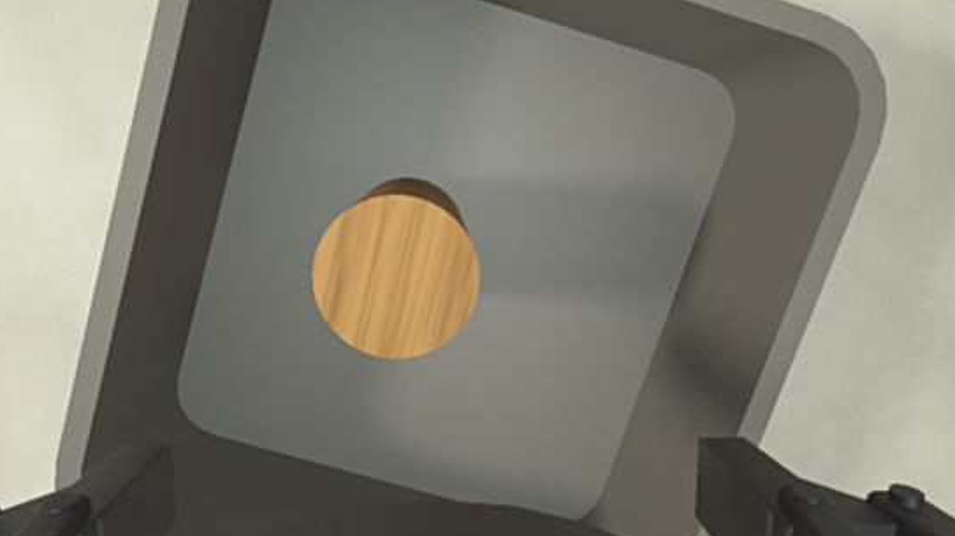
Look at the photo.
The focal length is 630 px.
> What translation, sideways and vertical only, points the jaws at the cylinder? Use a full sentence.
In the plane normal to the approach direction, the tool must move to align with the cylinder by 10 millimeters left and 33 millimeters up.
> How should the TCP move, along its own three axes, to reach the surface at (493, 164)? Use a full sentence.
To touch the surface at (493, 164), the robot must shift its gripper 21 millimeters right, 59 millimeters up and 118 millimeters forward.
> Is the gap between the fingertips and the bin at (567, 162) smaller than 300 millimeters? Return a boolean.
True
